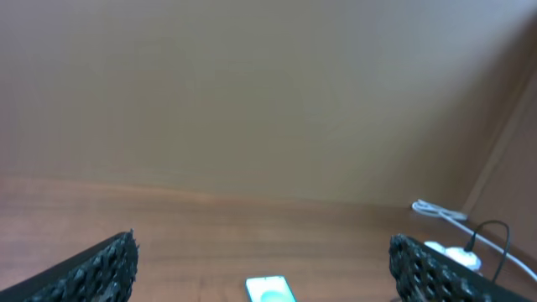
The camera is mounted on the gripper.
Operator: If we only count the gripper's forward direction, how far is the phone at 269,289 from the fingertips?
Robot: Roughly 20.9 cm ahead of the tips.
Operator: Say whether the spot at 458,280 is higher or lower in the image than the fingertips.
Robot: The spot at 458,280 is lower in the image.
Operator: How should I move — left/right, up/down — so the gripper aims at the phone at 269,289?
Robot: You'd go 0.1 cm to the right and 30.1 cm down.
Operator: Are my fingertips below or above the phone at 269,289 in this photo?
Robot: The fingertips appear above the phone at 269,289 in the photo.
